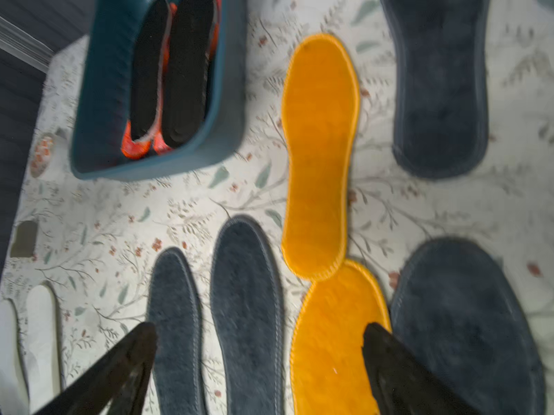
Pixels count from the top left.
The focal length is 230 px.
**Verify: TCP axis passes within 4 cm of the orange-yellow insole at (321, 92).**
No.

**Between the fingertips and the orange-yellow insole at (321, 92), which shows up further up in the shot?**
The orange-yellow insole at (321, 92) is further up in the shot.

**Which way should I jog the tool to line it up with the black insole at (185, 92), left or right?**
Left, no doubt.

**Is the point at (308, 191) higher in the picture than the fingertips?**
Yes.

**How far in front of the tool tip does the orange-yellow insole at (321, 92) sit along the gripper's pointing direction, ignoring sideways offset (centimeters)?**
19.9 cm forward.

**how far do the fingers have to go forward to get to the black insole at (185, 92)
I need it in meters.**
The black insole at (185, 92): 0.264 m.

